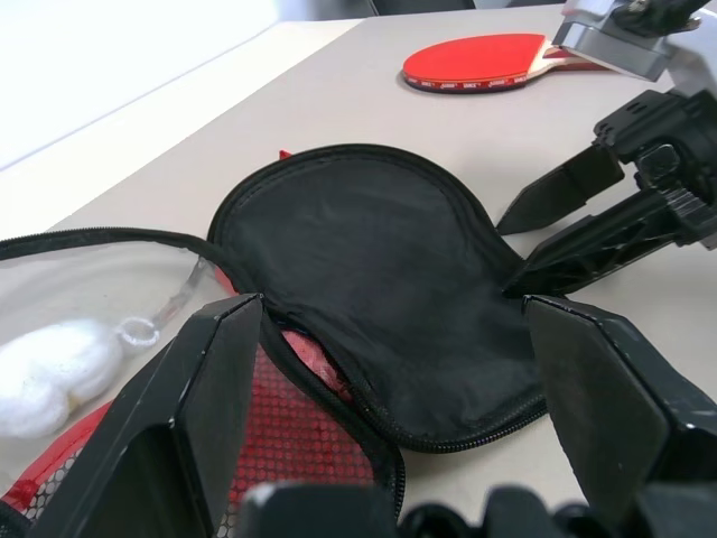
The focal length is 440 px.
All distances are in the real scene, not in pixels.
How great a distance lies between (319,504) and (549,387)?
0.199ft

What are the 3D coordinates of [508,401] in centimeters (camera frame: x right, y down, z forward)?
(6.0, 5.5, 18.2)

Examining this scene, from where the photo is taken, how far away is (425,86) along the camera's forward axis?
47.4 cm

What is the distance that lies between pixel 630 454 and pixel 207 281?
248 mm

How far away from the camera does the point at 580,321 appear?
0.264ft

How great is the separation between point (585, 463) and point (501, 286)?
15.8 cm

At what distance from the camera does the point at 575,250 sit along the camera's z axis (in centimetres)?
19.9

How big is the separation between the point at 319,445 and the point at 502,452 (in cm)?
7.2

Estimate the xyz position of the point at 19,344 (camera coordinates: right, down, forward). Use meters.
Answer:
(-0.169, 0.038, 0.215)

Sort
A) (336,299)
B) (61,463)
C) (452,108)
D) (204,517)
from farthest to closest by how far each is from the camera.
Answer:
(452,108), (336,299), (61,463), (204,517)

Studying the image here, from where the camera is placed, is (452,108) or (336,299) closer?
(336,299)

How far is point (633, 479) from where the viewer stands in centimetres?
6.5

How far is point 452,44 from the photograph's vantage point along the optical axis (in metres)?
0.548

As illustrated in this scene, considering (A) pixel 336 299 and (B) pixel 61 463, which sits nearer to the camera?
(B) pixel 61 463

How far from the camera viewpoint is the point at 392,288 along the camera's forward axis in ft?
0.787

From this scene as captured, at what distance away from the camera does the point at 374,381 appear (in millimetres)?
186

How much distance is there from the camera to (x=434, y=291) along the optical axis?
235 mm

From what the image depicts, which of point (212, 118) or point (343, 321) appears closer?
point (343, 321)

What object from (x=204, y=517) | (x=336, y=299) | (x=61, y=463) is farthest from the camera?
(x=336, y=299)

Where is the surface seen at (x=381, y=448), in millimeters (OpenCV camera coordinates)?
(7, 67, 165)

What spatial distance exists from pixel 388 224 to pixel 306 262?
2.23 inches

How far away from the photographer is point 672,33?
158mm

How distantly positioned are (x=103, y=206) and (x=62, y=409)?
9.30 inches
